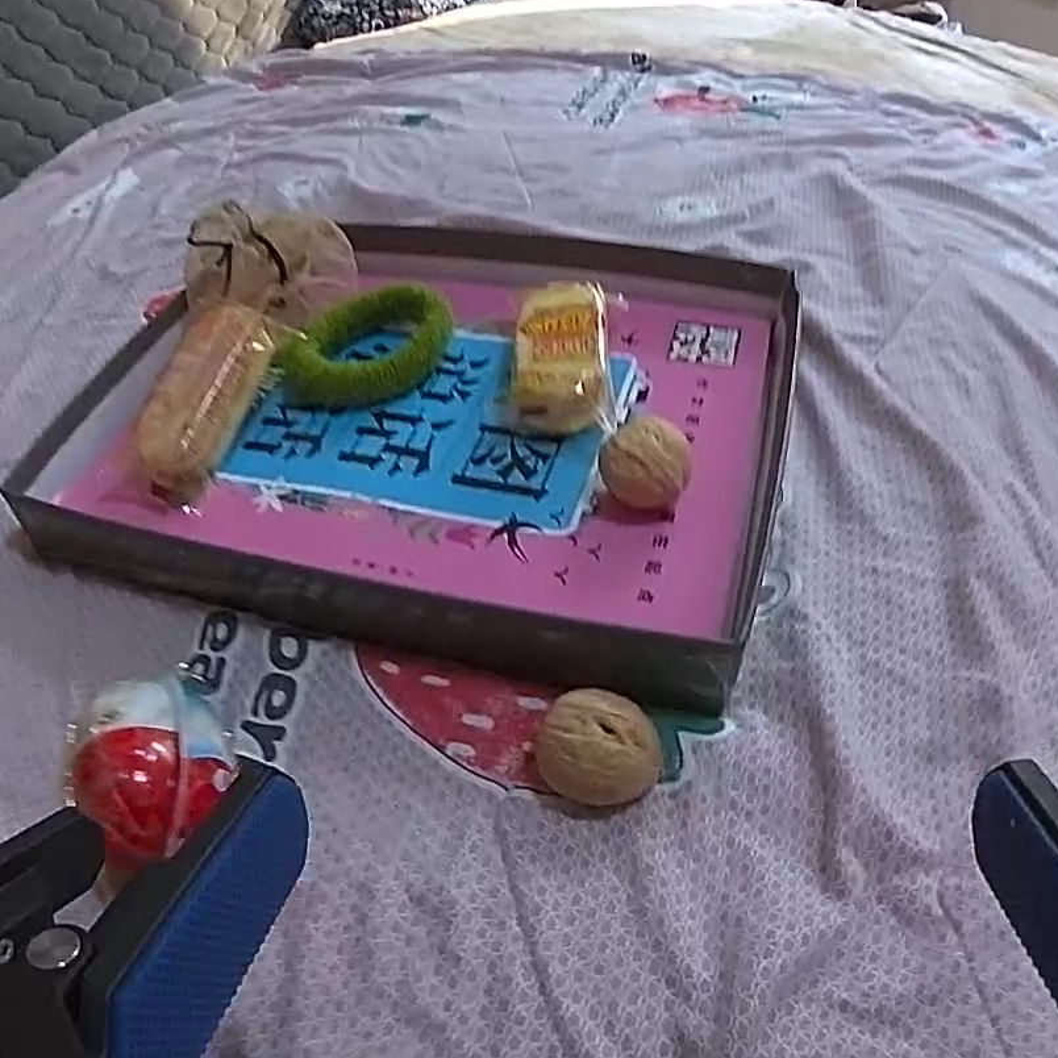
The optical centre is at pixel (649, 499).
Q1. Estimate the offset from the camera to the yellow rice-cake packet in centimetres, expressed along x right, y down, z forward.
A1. -3.5, -8.6, 33.1

